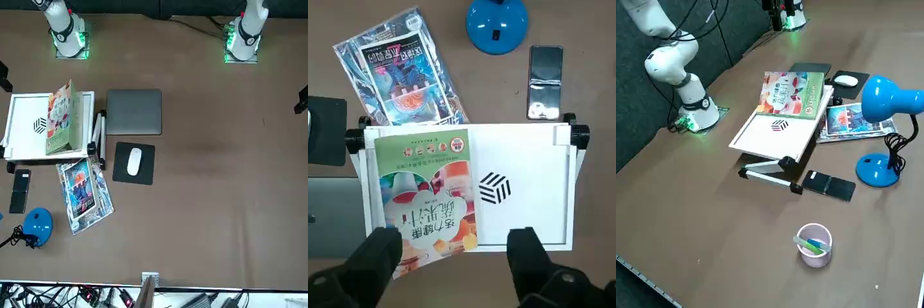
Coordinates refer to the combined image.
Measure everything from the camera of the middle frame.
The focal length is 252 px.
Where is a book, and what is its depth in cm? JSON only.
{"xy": [427, 191], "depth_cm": 44.8}
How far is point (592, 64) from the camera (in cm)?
58.2
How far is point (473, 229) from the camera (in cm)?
50.0
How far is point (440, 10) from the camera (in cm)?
56.6
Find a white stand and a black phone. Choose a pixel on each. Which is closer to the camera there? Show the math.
White stand: pixel (528, 184), depth ≈ 50.5 cm
Black phone: pixel (545, 91), depth ≈ 58.5 cm
Comparison: 50.5 < 58.5
Answer: white stand
